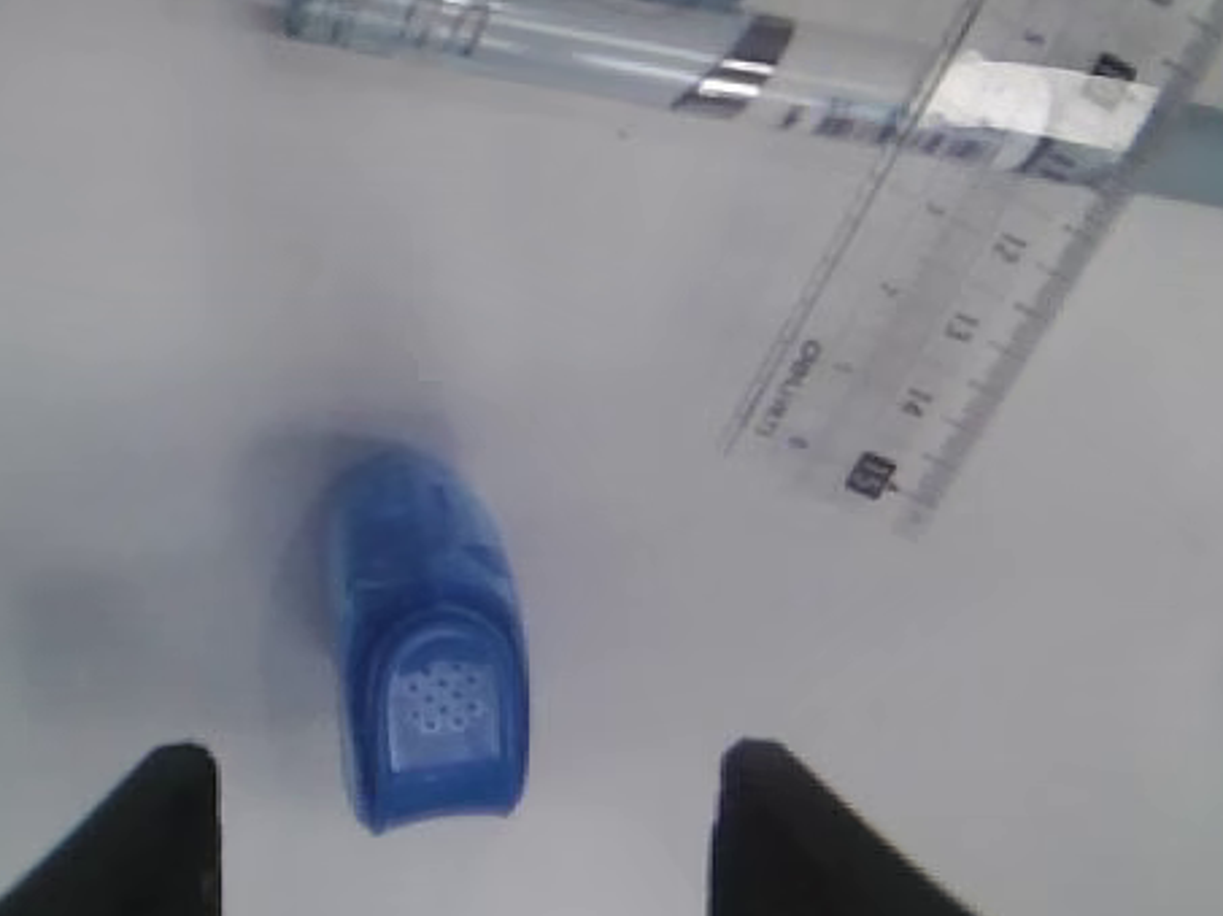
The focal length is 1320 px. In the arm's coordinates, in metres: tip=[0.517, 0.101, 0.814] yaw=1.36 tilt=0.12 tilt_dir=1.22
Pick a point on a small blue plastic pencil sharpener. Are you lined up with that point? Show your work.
Small blue plastic pencil sharpener: at (422, 671)
Where the gripper would land: (450, 748)
Error right in the image ≈ -0.003 m
Error up in the image ≈ 0.010 m
Image right, in the arm's axes = (cos(yaw), sin(yaw)) = (cos(1.36), sin(1.36)) = (0.209, 0.978)
Image up, in the arm's axes = (-sin(yaw), cos(yaw)) = (-0.978, 0.209)
Move = error right × image right + error up × image up = -0.003 × (0.209, 0.978) + 0.010 × (-0.978, 0.209) = (-0.010, -0.001) m
Target = tip + move = (0.517, 0.101) + (-0.010, -0.001) = (0.507, 0.100) m
Length of the move = √((-0.010)² + (-0.001)²) = 0.010 m
Lined up (within 0.02 m)? 0.010 < 0.02, so yes
